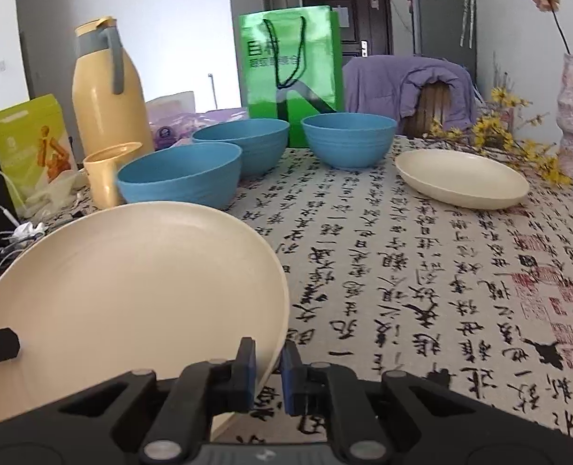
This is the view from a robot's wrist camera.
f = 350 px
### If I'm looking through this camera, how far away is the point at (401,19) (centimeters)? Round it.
387 cm

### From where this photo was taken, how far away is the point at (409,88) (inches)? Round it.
44 in

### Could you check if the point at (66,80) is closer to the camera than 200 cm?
No

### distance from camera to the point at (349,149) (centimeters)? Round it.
48 cm

